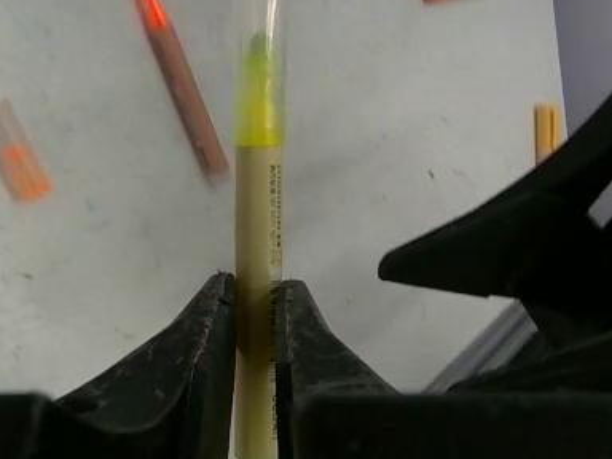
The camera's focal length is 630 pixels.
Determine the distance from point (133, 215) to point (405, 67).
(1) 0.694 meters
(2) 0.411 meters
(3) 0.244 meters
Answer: (3)
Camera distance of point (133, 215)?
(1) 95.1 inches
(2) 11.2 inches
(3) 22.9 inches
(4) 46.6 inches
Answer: (2)
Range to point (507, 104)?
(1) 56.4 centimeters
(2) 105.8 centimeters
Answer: (1)
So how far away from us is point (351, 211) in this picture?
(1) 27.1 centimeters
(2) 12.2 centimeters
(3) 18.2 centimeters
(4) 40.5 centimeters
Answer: (4)
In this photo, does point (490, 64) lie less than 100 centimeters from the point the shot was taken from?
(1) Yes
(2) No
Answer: (1)
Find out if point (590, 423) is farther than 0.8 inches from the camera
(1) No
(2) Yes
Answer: (2)
